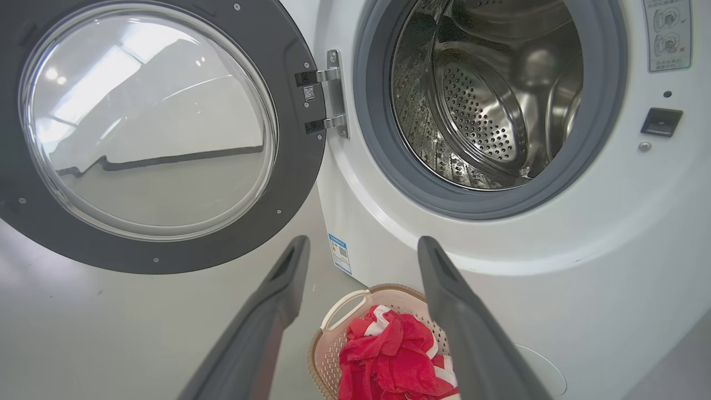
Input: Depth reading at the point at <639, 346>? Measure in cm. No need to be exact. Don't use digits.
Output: twenty-nine centimetres
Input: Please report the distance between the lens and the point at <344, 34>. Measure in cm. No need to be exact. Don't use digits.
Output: forty-three centimetres
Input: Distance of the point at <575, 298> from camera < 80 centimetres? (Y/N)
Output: Y
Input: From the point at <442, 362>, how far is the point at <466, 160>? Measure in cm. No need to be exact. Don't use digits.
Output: forty-seven centimetres
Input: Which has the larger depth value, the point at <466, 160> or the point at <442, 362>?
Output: the point at <466, 160>
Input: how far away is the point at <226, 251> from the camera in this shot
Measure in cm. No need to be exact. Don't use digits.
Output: forty-eight centimetres
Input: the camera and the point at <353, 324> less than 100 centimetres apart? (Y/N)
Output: Y
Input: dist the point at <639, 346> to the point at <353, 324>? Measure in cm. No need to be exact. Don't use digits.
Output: thirty-eight centimetres
